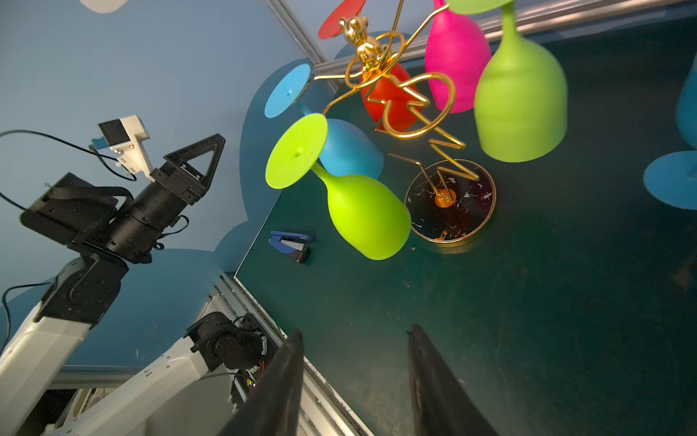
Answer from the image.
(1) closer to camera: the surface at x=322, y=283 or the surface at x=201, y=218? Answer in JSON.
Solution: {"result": "surface at x=322, y=283"}
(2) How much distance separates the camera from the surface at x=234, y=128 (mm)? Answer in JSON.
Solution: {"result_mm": 723}
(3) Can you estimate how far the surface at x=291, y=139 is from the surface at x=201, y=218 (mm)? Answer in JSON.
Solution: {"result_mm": 612}
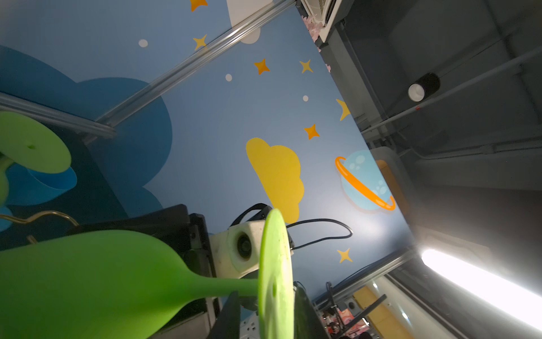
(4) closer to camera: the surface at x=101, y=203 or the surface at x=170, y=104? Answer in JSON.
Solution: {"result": "surface at x=101, y=203"}
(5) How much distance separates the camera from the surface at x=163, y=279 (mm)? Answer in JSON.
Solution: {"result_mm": 105}
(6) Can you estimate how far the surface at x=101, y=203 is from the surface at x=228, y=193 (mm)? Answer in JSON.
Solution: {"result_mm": 420}
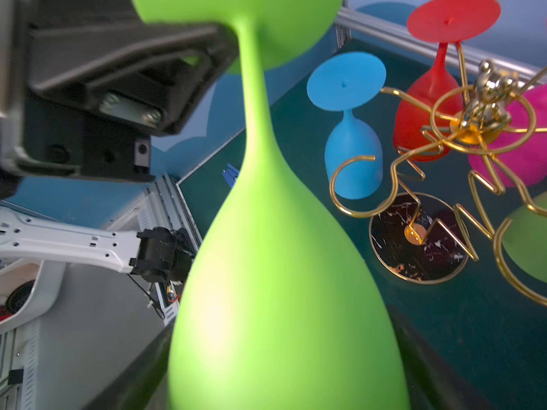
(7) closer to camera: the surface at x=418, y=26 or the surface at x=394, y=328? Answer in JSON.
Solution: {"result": "surface at x=394, y=328"}
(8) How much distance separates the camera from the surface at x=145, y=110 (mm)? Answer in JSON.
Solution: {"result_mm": 114}
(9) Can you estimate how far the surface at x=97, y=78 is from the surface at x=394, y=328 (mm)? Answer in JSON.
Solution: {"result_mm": 137}
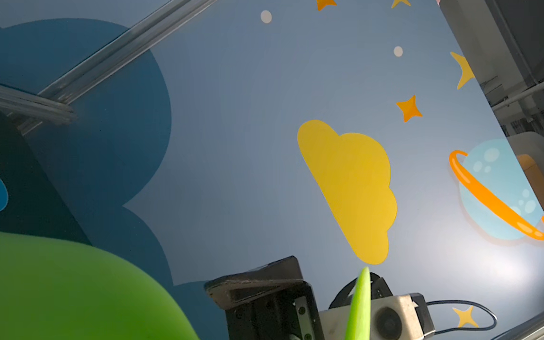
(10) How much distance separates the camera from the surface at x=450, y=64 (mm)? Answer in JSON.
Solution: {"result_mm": 699}
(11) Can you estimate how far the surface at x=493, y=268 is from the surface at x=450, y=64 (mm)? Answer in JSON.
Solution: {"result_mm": 464}
